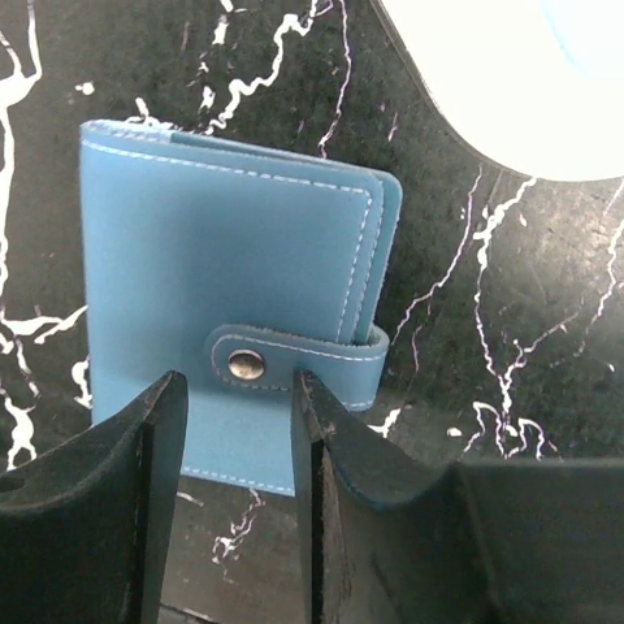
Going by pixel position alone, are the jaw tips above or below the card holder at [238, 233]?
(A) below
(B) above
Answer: A
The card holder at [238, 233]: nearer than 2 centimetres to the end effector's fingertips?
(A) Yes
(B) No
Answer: B
